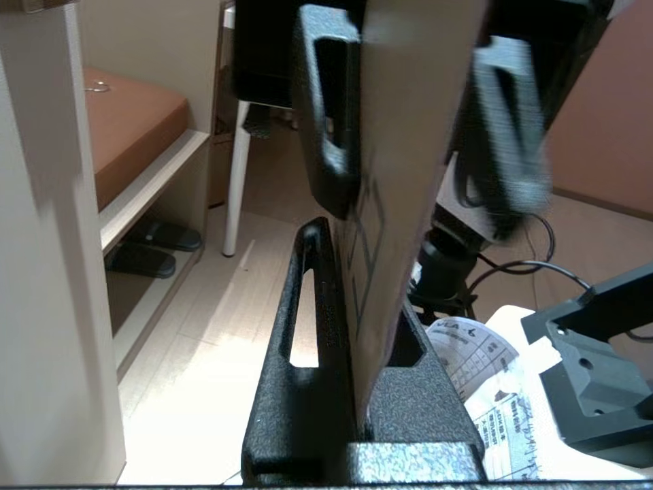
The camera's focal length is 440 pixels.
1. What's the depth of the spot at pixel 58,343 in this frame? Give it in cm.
47.9 centimeters
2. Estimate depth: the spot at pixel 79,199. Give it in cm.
43.6 centimeters
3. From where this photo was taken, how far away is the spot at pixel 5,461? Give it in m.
0.420 meters
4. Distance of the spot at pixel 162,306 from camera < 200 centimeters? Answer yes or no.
yes
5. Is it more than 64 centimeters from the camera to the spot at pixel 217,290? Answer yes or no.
yes
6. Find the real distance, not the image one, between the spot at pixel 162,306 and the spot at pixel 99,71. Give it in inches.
23.5 inches
